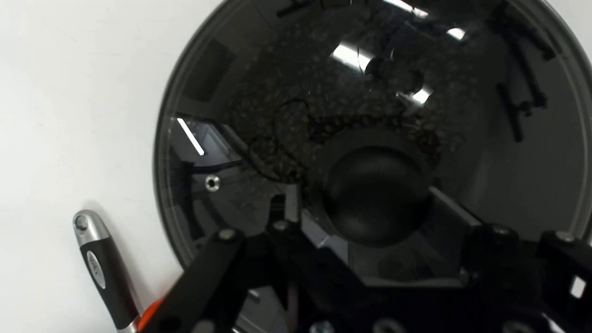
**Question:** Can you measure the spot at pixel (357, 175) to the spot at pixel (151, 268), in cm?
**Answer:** 27.6

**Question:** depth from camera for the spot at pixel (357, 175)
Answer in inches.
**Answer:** 6.2

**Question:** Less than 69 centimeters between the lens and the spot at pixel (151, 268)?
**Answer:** Yes

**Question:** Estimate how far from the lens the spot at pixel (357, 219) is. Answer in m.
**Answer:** 0.156

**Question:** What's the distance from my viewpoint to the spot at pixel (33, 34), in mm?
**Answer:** 318

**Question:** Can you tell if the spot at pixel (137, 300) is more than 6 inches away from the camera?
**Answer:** Yes

